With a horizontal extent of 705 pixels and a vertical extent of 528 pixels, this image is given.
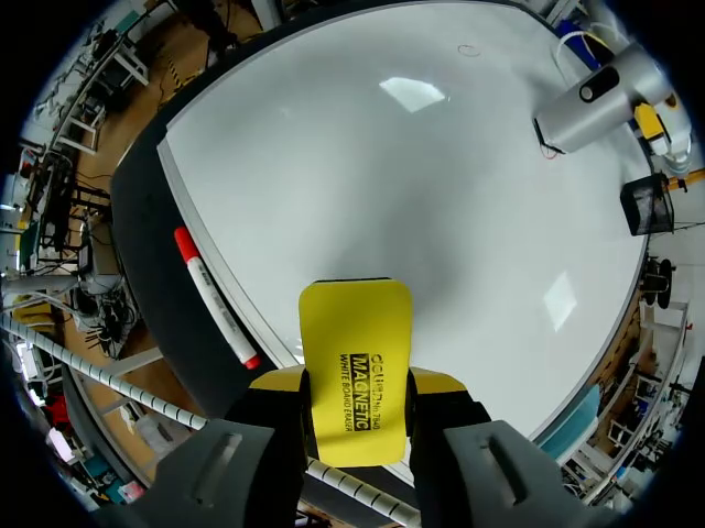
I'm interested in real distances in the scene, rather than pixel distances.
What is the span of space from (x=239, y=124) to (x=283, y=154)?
69 millimetres

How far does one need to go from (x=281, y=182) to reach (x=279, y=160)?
0.021m

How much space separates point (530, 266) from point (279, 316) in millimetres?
217

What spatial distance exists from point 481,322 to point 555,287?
95mm

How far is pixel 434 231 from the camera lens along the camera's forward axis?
168 mm

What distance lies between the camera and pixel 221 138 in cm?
17.2

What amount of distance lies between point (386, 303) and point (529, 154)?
222mm

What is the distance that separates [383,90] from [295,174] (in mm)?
118

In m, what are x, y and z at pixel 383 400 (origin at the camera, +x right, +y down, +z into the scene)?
(0.011, 0.058, 0.090)

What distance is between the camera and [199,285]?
16.6 cm

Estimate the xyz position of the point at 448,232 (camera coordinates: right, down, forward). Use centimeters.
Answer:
(7.0, -2.8, 16.8)

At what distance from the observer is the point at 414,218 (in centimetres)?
16.8

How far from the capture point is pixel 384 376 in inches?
3.56

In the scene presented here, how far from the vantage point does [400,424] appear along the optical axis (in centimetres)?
8.9

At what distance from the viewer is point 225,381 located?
0.555 feet

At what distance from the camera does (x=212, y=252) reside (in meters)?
0.171

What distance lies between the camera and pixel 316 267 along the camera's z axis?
169 millimetres

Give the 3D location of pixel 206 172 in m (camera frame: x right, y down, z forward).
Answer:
(-0.144, -0.092, 0.172)

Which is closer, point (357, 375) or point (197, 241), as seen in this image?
point (357, 375)

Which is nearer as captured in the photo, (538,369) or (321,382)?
(321,382)

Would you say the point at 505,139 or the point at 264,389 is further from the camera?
the point at 505,139
